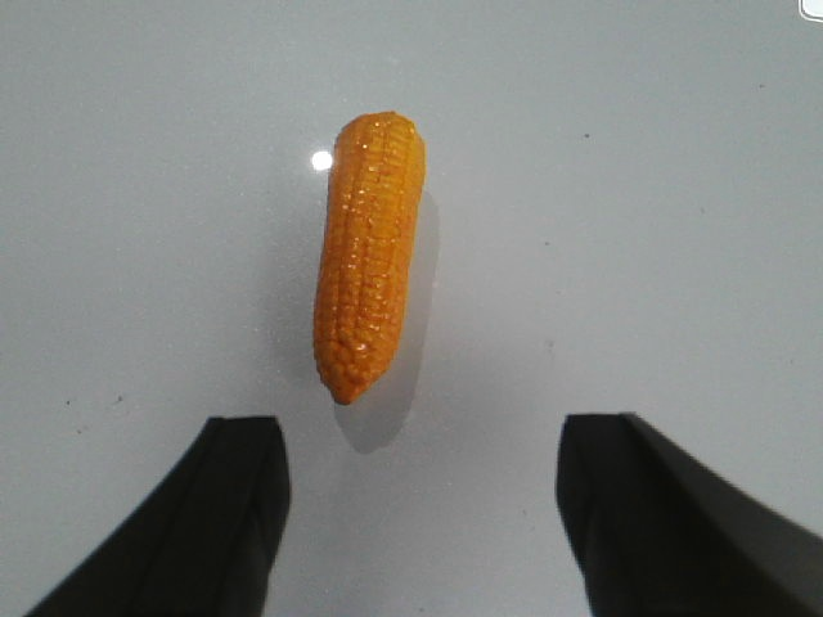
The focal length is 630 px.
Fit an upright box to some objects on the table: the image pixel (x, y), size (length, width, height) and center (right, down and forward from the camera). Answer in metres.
1. orange corn cob: [377, 174], [0.128, 0.040, 0.044], [-0.019, -0.022, 0.288] m

